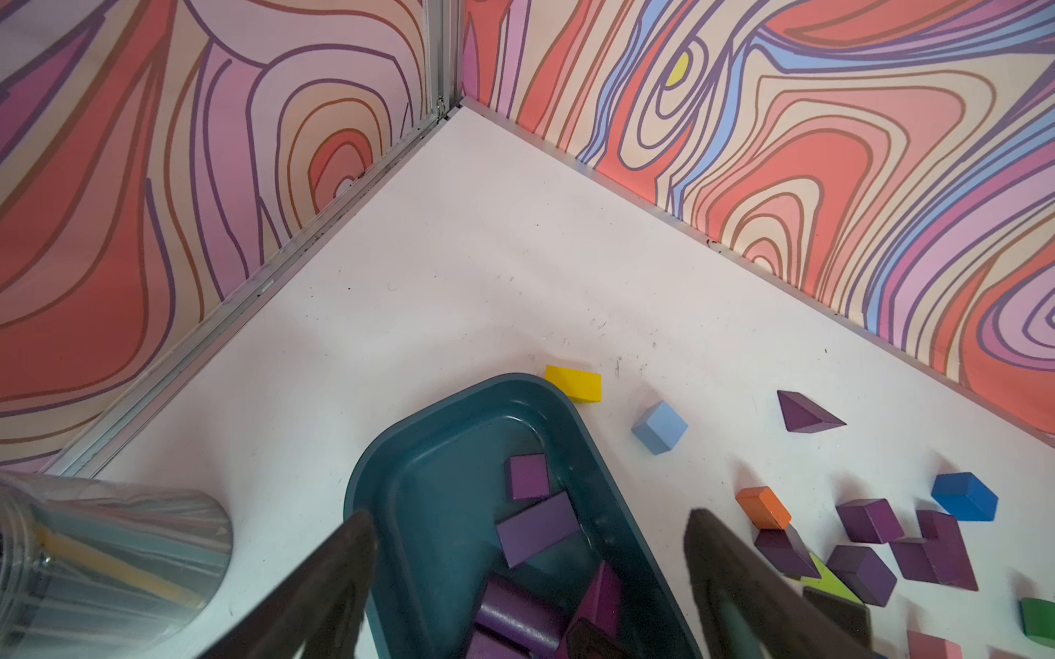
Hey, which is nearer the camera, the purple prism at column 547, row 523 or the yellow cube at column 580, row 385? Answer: The purple prism is in front.
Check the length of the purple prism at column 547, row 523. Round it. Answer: Somewhere around 6 cm.
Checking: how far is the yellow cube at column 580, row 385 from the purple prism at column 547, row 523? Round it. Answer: The distance is about 11 cm.
